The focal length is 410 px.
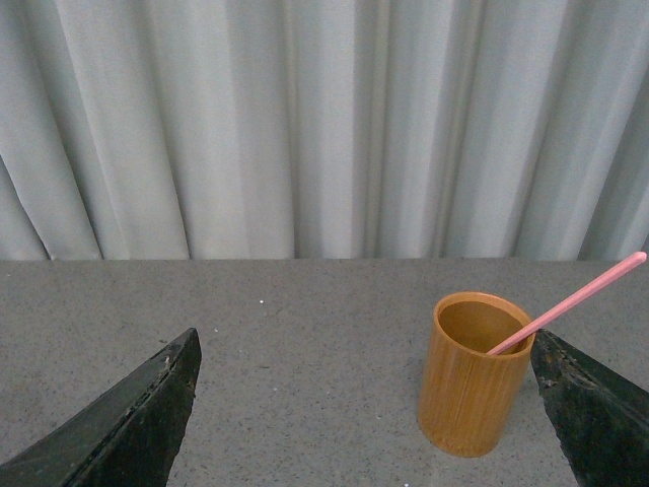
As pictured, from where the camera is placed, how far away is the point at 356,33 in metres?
0.494

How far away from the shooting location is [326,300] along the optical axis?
0.566m

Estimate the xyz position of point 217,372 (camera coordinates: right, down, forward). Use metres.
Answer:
(-0.121, 0.140, 0.451)

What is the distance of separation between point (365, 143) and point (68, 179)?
44.0 cm

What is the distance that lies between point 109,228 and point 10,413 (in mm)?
307

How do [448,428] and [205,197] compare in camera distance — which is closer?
[448,428]

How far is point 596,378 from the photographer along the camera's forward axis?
0.080m

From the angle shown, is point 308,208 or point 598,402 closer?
point 598,402

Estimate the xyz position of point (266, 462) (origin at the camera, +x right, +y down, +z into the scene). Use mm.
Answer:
(-53, 193, 361)

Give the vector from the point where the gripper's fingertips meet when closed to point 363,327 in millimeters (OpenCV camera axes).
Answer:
(41, 79, 417)

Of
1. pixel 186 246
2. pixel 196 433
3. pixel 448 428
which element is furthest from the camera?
pixel 186 246

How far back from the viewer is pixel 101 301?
22.04 inches

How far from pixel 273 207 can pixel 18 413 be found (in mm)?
390

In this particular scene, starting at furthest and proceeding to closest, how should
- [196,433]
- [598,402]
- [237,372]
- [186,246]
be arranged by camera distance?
[186,246] > [237,372] > [196,433] > [598,402]

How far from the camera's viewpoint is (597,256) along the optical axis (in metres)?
0.695

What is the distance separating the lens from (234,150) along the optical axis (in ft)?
1.841

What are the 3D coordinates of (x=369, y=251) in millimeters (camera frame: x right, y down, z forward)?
(77, 5, 702)

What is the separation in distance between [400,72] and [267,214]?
0.923 ft

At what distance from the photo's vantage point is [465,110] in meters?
0.614

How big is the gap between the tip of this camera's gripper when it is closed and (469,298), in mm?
296

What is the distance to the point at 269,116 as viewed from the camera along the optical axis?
0.549 metres

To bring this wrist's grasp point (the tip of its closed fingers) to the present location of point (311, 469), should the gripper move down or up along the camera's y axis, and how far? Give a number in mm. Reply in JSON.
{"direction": "down", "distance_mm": 174}

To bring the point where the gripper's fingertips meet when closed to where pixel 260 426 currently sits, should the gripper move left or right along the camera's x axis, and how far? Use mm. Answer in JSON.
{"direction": "left", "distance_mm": 71}

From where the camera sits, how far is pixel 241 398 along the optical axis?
422 millimetres

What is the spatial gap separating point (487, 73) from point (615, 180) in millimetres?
279

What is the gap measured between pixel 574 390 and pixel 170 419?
0.085 metres

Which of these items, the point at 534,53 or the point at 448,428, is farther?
the point at 534,53
